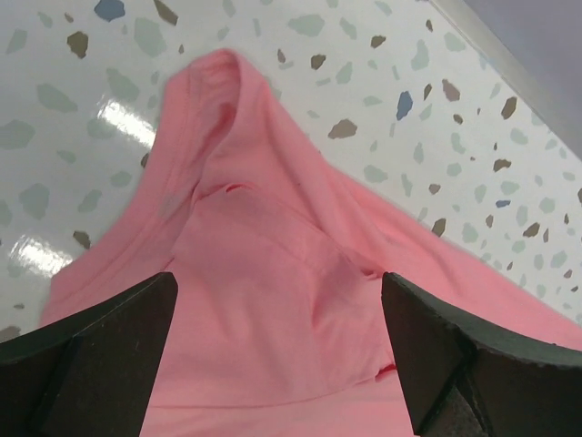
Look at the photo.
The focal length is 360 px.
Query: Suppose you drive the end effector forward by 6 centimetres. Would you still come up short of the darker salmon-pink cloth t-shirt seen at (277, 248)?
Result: Yes.
